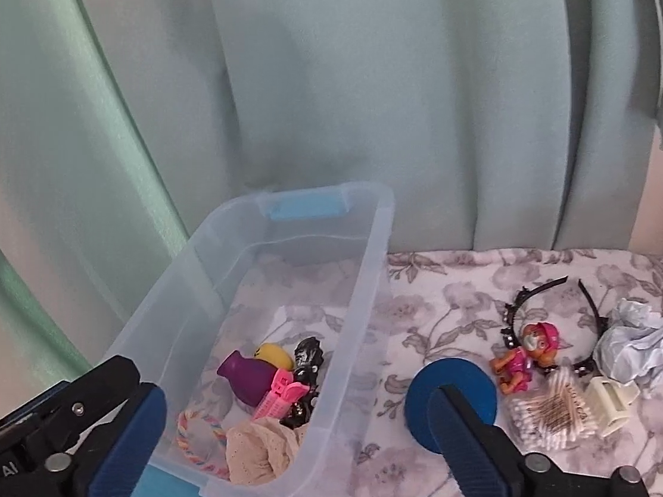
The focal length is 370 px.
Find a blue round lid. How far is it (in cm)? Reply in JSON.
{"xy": [460, 373], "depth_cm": 27.4}
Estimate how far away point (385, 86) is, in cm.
31.1
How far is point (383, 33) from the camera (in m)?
0.27
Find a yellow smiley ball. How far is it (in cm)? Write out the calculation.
Location: (268, 352)
Opposite edges: (258, 347), (293, 363)
Span in pixels = √((293 − 258)² + (363 − 347)²) = 38 px
True span ≈ 4.2 cm
Depth = focal length × true span ÷ span in pixels = 370 × 4.2 ÷ 38 = 40.9 cm
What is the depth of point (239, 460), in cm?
31.3
